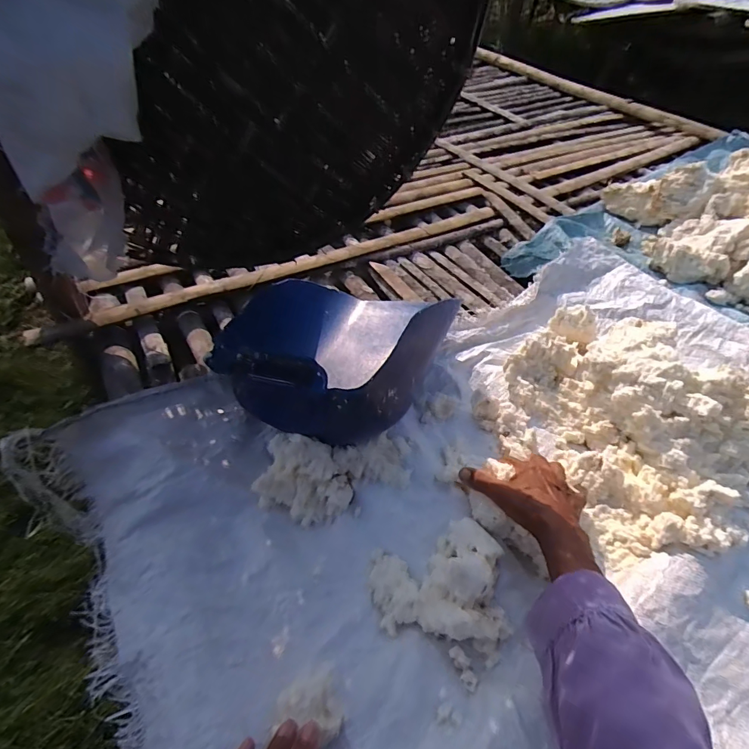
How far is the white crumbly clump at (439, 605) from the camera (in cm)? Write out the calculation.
Endpoints: (462, 517), (462, 673)
True span: about 16.9 cm
Span in pixels = 673 - 517 = 156 px
Focal length: about 430 px
Distance = focal length * true span / span in pixels = 430 * 16.9 / 156 = 46.6 cm
